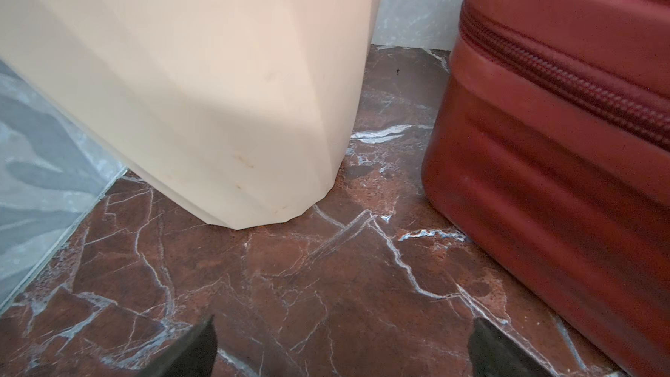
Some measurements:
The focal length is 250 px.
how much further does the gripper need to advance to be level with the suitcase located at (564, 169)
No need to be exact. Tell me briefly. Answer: 4 centimetres.
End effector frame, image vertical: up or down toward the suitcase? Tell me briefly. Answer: That's a move up.
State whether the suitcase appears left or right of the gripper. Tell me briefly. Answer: Right, that's it.
